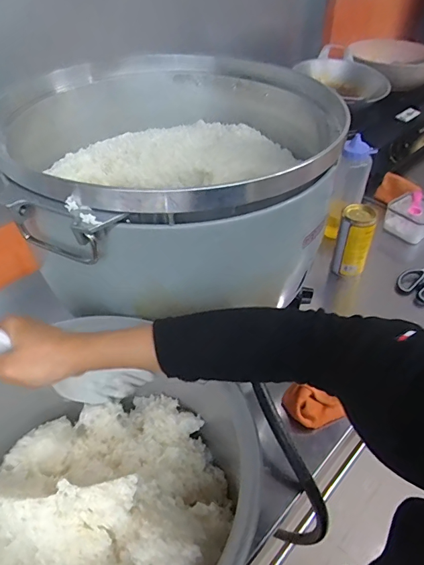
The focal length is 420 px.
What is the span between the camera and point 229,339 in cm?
40.2

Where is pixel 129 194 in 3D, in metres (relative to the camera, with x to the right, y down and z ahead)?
(-0.079, -0.084, 0.400)

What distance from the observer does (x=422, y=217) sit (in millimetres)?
982

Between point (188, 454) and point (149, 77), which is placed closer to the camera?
point (188, 454)

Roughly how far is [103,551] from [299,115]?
0.636m

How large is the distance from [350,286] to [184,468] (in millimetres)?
568

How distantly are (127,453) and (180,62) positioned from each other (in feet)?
2.098

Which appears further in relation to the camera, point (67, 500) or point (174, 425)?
point (174, 425)

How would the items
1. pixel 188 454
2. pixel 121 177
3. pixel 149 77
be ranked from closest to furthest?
pixel 188 454
pixel 121 177
pixel 149 77

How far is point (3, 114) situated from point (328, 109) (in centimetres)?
45.1

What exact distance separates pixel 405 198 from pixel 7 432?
0.974m

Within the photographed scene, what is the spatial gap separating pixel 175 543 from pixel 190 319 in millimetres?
211

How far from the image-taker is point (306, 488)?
59.7 centimetres

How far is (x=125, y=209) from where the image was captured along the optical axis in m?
0.410

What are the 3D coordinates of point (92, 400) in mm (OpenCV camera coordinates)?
(-154, 152, 539)

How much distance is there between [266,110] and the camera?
2.368 feet

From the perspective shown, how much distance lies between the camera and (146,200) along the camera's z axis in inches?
15.80

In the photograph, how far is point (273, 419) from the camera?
1.962 feet

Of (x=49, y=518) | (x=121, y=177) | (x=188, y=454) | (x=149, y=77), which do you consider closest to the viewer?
(x=49, y=518)

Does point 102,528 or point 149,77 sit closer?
point 102,528

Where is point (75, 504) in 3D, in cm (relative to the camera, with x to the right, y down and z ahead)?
(-13.2, 21.4, 40.3)

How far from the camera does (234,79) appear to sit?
74.0 cm

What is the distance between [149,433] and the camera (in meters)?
0.534
